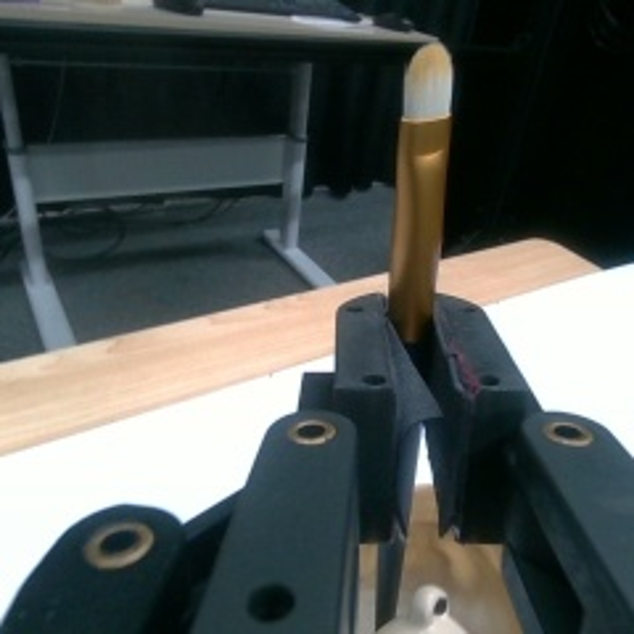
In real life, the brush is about 4.9 cm long.
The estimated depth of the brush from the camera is 9.3 cm.
